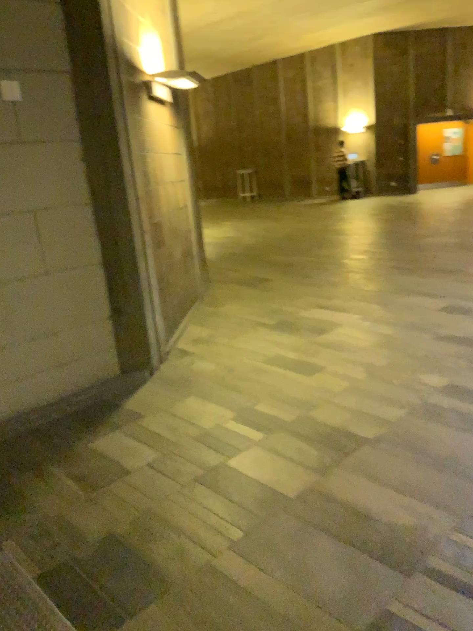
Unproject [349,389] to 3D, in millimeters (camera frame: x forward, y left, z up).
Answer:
(3336, -723, -511)

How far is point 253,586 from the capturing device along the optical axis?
6.05ft

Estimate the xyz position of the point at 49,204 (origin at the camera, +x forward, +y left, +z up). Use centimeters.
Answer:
(329, 116, 65)

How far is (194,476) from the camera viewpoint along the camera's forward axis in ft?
8.34

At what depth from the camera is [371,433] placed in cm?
278

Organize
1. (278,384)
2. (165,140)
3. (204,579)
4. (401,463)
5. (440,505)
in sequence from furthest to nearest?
1. (165,140)
2. (278,384)
3. (401,463)
4. (440,505)
5. (204,579)

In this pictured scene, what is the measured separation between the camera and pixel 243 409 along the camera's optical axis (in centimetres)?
320

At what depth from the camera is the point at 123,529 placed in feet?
7.21

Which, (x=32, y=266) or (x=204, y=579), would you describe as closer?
(x=204, y=579)

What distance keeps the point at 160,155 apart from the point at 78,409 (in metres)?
2.10

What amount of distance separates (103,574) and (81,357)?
184 cm

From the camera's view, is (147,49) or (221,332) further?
(221,332)

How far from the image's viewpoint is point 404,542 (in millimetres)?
1988

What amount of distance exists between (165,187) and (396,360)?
2.32 metres

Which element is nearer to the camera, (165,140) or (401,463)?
(401,463)

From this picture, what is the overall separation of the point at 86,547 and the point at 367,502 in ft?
3.84

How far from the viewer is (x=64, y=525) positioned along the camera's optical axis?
89.4 inches

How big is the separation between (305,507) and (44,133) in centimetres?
259

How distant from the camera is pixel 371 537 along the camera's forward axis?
6.66 feet

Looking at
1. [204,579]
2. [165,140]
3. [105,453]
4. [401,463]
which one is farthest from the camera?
[165,140]

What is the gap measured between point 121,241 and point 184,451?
1.54m

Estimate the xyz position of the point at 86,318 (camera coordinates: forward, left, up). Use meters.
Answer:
(3.58, 1.01, -0.06)

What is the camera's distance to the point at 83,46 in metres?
3.25
